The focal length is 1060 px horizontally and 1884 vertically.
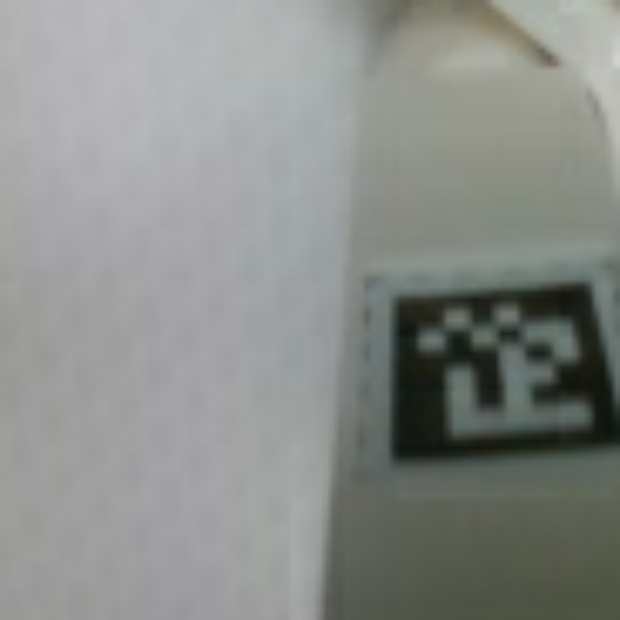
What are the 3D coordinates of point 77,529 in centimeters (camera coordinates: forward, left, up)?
(19.4, 4.0, -2.1)

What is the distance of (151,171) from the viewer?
0.18 meters

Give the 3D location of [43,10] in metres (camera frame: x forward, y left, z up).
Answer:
(0.175, 0.041, 0.027)

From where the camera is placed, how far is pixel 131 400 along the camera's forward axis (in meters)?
0.19

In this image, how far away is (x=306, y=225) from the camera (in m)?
0.18

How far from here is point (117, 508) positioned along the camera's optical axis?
0.19 meters

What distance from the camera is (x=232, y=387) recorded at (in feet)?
0.61

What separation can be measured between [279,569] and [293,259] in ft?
0.11

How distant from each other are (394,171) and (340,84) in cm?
6.4

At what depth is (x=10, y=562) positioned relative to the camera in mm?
196

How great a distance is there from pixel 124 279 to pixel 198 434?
0.77 inches

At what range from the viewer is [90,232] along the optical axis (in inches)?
7.18

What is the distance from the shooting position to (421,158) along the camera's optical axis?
11.3 cm

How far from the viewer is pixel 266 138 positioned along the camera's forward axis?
177 millimetres

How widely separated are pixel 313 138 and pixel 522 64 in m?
0.05

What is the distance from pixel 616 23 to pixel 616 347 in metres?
0.06

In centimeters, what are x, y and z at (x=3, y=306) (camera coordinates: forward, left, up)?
(18.6, 5.0, 0.0)
